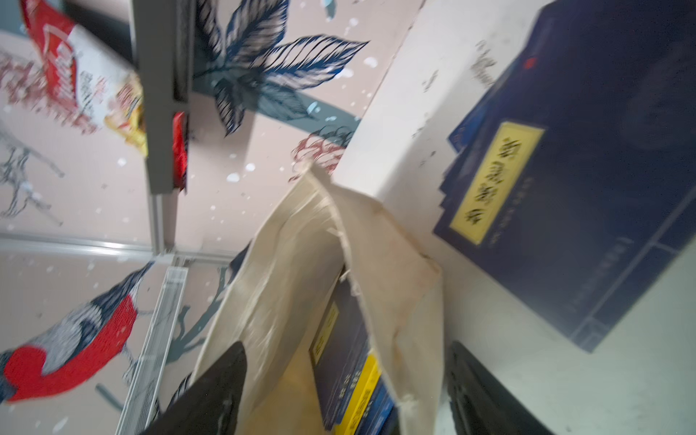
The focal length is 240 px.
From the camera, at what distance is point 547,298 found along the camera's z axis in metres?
0.166

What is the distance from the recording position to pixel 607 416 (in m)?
0.164

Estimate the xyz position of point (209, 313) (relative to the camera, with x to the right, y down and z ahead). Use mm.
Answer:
(-449, 301, 801)

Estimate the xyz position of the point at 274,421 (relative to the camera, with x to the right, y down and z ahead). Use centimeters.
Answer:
(-9.7, 26.0, 32.9)

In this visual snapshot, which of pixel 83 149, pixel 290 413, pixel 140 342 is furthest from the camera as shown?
pixel 140 342

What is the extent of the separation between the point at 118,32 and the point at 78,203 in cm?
47.5

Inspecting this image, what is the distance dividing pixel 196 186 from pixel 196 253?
11.44 inches

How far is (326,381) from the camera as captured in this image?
360 mm

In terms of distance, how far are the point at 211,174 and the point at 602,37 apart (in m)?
0.742

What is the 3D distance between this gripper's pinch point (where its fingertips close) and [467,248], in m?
0.162

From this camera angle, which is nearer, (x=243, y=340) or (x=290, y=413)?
(x=243, y=340)

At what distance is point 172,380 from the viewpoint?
665 mm

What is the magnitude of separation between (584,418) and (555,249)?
117 millimetres

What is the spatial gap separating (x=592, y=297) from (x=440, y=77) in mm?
319

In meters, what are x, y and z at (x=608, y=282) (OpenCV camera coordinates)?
(0.153, 0.037, 0.141)

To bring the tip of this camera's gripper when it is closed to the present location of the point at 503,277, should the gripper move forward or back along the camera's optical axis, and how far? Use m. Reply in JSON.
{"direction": "forward", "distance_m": 0.096}

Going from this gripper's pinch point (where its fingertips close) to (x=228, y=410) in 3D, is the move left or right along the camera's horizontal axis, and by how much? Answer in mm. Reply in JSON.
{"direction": "left", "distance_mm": 40}

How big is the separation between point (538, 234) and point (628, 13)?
5.55 inches

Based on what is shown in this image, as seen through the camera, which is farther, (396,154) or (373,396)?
(396,154)

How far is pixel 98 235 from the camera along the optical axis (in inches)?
29.07

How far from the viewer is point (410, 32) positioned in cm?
44.7

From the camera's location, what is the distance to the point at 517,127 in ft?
0.634

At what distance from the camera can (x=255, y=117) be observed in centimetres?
58.0

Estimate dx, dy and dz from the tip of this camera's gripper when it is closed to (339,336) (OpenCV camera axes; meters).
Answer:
(-0.010, 0.115, 0.262)

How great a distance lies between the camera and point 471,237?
0.214 meters

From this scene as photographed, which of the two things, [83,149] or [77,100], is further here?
[83,149]

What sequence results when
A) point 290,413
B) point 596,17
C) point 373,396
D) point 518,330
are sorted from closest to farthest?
point 596,17
point 518,330
point 373,396
point 290,413
